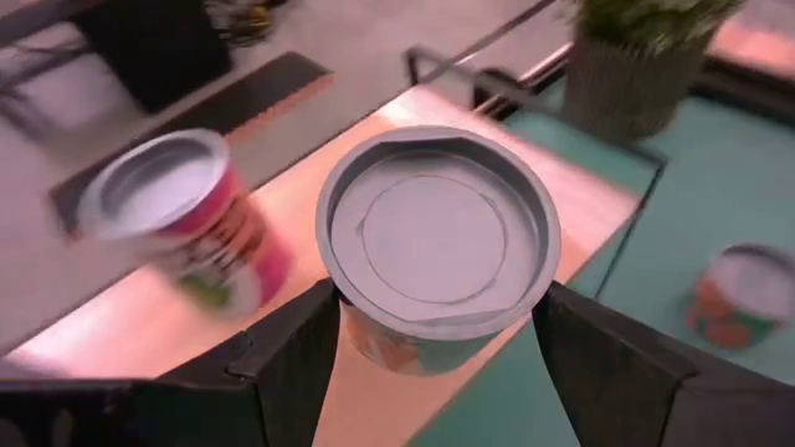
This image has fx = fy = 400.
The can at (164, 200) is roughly 5.8 cm across.
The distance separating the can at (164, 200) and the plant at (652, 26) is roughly 40.4 cm.
